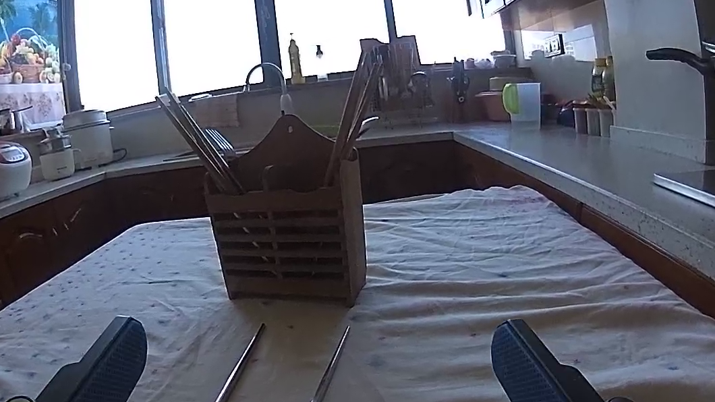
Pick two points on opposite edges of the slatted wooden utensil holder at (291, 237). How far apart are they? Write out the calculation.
True size ≈ 19.0 cm
Edges: (279, 119), (290, 297)
Size in the image = √((290 − 279)² + (297 − 119)²) = 178 px
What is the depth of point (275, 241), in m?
0.404
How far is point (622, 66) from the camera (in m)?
0.747
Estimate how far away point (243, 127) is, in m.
2.059
